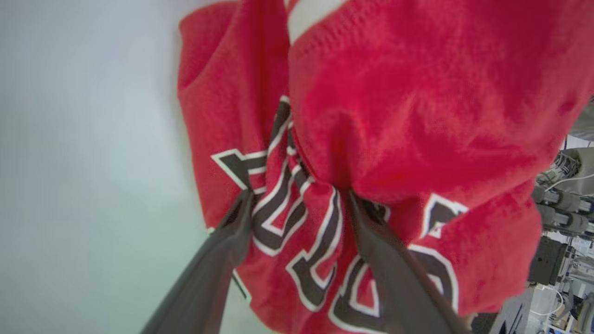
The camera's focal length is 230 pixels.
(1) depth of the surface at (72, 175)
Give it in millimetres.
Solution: Maybe 102 millimetres.
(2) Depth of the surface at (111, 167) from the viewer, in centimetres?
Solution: Estimated at 10.9 centimetres.
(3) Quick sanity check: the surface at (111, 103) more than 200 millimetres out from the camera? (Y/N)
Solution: N
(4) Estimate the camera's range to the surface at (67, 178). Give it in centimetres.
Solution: Depth: 10.1 centimetres.
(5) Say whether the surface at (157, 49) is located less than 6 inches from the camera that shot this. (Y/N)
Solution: Y
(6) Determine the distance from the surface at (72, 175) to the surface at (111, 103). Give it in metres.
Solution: I get 0.039 metres.
